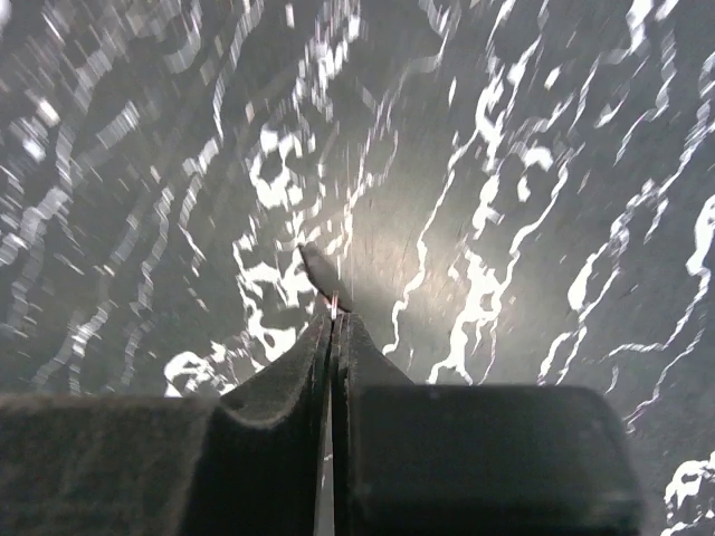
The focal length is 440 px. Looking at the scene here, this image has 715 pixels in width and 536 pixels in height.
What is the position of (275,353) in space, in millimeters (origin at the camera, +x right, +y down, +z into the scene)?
(-46, 45, 242)

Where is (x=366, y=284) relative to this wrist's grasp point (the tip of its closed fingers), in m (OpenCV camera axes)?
(0.013, -0.010, 0.095)

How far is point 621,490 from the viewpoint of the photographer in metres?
0.029

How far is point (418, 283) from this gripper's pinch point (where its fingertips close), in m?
0.105

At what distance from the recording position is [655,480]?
0.097ft

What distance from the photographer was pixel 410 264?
0.806ft

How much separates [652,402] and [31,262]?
35.6cm

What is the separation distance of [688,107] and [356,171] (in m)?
0.198

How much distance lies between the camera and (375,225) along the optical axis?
246 mm

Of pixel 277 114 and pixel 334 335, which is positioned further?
pixel 277 114

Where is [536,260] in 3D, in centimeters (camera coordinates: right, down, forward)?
(10.1, -0.6, 24.8)

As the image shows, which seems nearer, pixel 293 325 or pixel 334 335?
pixel 334 335

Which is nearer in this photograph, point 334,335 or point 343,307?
point 334,335

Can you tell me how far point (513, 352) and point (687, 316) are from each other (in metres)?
0.104

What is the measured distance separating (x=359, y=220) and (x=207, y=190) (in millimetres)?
86

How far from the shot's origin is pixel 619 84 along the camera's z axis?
25.3 cm

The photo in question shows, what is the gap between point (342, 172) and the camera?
246 millimetres

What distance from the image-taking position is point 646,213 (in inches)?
9.87

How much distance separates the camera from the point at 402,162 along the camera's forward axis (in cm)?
24.7

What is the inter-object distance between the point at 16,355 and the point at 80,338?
0.036 m

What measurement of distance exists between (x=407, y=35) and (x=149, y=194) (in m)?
0.171

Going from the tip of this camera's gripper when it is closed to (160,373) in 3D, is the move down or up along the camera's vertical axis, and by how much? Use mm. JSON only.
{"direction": "down", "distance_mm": 39}

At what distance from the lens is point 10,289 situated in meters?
0.238

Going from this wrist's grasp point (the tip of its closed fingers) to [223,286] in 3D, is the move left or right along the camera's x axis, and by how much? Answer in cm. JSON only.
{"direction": "left", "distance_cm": 6.6}

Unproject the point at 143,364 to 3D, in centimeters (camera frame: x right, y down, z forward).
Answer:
(-11.8, 5.1, 23.9)
